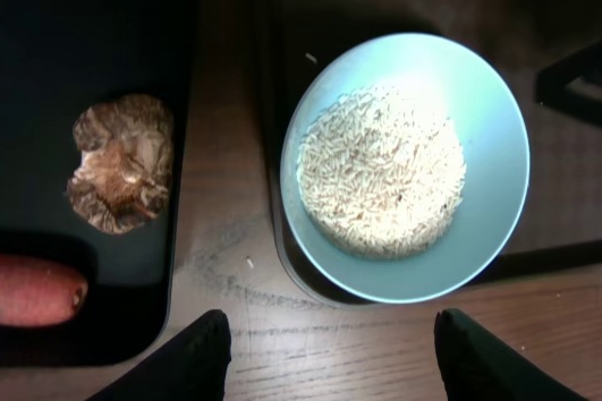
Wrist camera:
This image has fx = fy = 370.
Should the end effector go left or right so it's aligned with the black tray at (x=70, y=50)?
Left, no doubt.

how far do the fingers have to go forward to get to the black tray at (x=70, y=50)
About 10.8 cm.

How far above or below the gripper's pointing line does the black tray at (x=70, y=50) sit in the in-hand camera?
5.9 cm up in the wrist view.

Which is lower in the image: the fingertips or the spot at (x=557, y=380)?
The spot at (x=557, y=380) is lower in the image.

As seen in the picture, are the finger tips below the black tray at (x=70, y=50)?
Yes.

